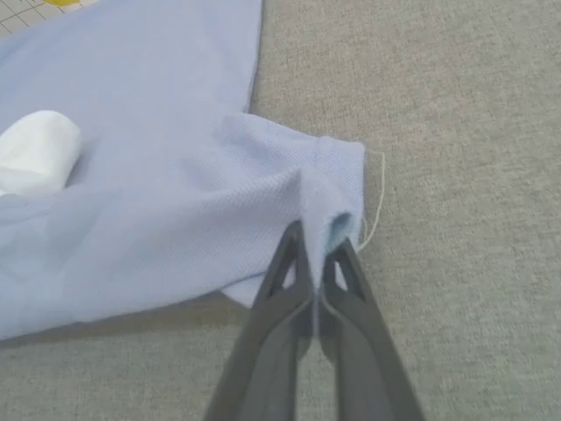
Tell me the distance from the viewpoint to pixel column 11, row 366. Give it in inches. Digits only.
8.3
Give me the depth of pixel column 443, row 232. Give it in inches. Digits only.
6.4
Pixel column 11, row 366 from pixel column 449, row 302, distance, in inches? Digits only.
7.9
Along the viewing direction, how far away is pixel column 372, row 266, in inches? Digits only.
6.5
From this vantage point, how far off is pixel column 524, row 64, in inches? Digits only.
7.2
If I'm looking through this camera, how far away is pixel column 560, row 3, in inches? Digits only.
7.5
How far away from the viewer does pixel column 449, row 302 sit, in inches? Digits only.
5.9
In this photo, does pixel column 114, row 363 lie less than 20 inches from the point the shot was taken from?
yes
